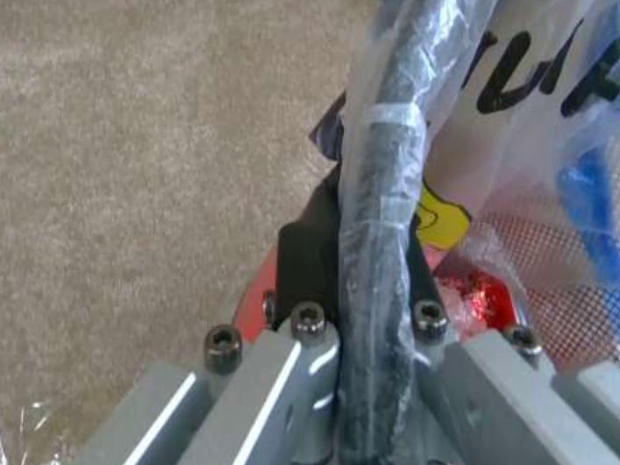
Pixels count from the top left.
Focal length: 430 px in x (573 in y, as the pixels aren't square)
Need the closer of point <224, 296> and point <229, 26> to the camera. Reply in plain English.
Of point <224, 296> and point <229, 26>, the lower depth value goes to point <224, 296>.
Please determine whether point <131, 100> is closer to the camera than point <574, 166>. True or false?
False.
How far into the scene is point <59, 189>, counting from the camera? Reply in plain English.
Point <59, 189> is at a depth of 46.3 centimetres.
